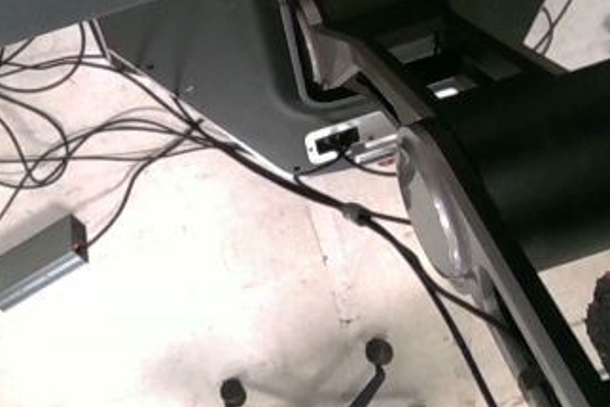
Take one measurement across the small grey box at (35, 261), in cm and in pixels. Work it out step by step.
Real span ≈ 9.0 cm
Edges: (25, 243), (48, 282)
Span in pixels = √((48 - 25)² + (282 - 243)²) = 45 px
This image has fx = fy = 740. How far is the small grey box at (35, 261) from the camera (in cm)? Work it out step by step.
Distance = focal length × real span / span in pixels = 740 × 9.0 / 45 = 148.0 cm
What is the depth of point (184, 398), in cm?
187.7
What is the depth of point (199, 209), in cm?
148.8
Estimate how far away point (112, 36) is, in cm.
86.9
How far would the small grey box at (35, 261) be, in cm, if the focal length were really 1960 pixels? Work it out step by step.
Distance = focal length × real span / span in pixels = 1960 × 9.0 / 45 = 392.0 cm
